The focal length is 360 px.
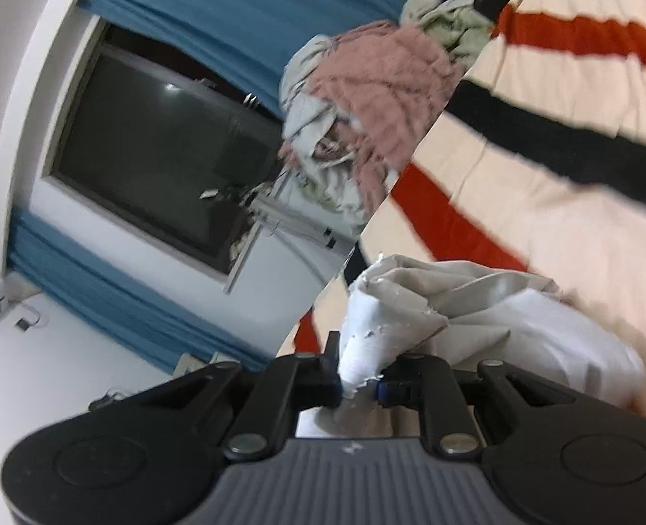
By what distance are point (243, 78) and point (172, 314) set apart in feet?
4.54

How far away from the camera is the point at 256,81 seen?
5.050 feet

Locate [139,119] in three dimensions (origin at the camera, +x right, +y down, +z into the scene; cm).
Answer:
(-106.6, -80.4, 176.6)

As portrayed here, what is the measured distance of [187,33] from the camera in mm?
1432

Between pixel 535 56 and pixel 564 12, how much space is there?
0.349 feet

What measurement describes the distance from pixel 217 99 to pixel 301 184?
0.73 meters

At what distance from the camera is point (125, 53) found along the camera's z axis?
5.258 feet

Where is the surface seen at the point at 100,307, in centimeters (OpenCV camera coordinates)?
(-142.6, 28.7, 198.1)

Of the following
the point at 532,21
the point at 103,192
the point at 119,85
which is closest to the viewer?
the point at 532,21

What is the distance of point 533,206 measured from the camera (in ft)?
1.19

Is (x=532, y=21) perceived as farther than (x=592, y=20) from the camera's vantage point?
Yes

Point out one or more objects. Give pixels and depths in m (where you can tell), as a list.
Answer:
- bedspread [568, 205]: 0.307 m
- dark window [163, 166]

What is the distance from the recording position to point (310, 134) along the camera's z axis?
1273 mm

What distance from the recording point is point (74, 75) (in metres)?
1.54

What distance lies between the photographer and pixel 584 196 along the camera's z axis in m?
0.28

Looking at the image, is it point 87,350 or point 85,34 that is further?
point 87,350

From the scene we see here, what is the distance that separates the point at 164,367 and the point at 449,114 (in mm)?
2172

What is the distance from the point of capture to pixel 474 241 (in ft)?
1.41
